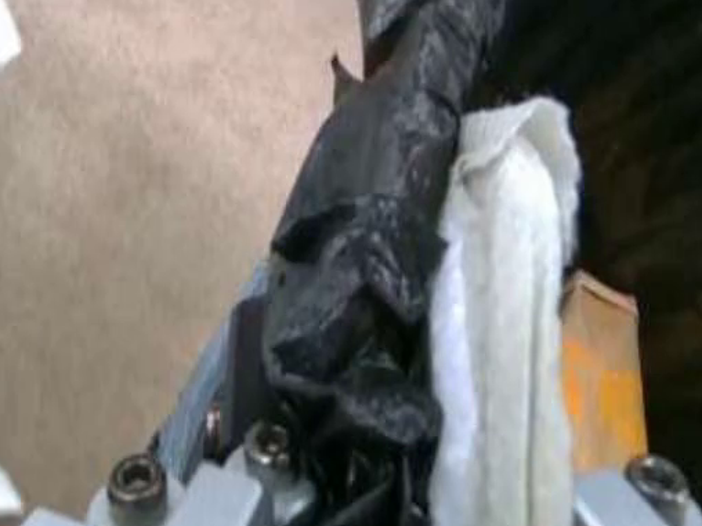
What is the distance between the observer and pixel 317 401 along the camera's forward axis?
89mm

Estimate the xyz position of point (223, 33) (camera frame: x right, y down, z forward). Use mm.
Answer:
(-211, -280, 1090)

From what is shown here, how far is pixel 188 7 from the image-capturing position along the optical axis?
107.7cm

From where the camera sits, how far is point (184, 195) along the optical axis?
2.720ft

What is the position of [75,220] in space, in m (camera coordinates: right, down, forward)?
(-0.303, -0.035, 0.711)

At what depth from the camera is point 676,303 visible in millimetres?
229

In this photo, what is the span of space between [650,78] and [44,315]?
1.908 ft

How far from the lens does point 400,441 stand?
0.086 metres

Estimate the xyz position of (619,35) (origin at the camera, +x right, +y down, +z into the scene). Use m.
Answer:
(0.066, -0.042, 0.176)

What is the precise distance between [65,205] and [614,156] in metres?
0.641

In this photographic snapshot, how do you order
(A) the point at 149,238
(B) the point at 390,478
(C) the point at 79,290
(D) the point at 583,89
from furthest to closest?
(A) the point at 149,238 → (C) the point at 79,290 → (D) the point at 583,89 → (B) the point at 390,478

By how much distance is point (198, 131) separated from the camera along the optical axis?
916 millimetres

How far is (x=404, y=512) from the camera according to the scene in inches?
3.40

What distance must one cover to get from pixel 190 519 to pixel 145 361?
0.618 metres

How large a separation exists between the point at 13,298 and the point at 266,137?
46.3 centimetres

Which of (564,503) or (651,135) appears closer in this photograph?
(564,503)

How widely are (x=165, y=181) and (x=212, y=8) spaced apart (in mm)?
377

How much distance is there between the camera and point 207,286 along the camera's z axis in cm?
76.8

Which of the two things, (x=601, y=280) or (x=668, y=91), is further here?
(x=601, y=280)

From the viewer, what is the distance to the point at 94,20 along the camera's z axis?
3.028ft

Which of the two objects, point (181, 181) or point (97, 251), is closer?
point (97, 251)

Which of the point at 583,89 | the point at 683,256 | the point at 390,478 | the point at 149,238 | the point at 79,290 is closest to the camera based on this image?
the point at 390,478
